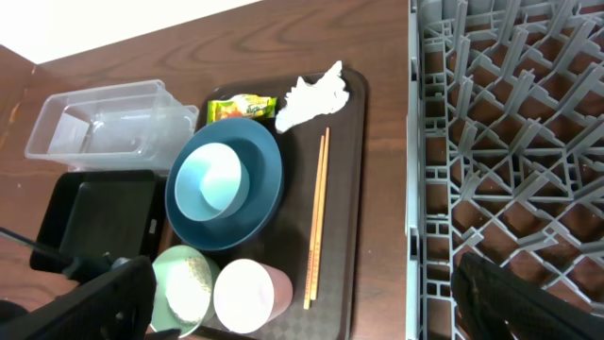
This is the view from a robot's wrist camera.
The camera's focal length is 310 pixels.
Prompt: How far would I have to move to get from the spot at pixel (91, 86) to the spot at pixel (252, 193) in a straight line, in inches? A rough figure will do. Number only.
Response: 23

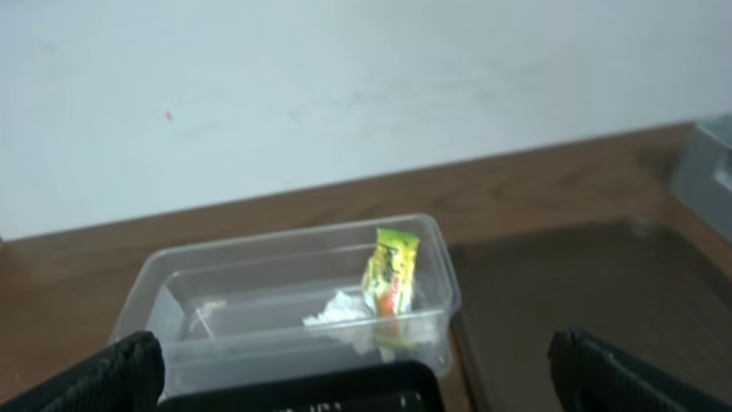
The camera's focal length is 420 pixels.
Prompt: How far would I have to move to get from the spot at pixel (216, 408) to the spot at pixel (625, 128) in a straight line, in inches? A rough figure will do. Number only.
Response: 30

